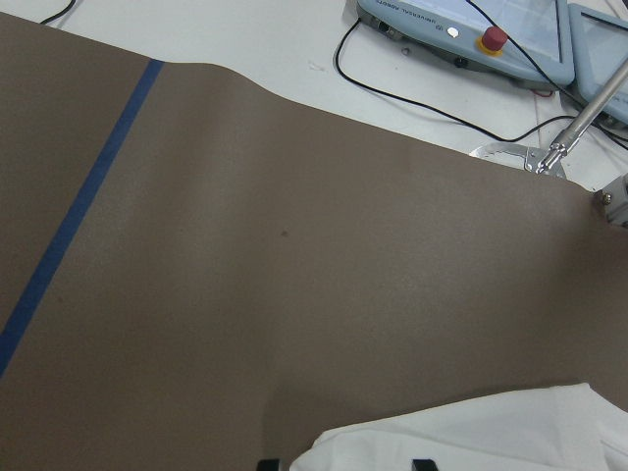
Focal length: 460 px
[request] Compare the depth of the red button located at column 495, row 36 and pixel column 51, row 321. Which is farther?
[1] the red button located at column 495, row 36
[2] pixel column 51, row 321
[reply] [1] the red button located at column 495, row 36
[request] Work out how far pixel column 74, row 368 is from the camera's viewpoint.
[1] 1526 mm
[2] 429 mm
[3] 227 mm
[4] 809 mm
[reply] [3] 227 mm
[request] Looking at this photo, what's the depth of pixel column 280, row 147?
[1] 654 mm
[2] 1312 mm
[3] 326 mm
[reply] [3] 326 mm
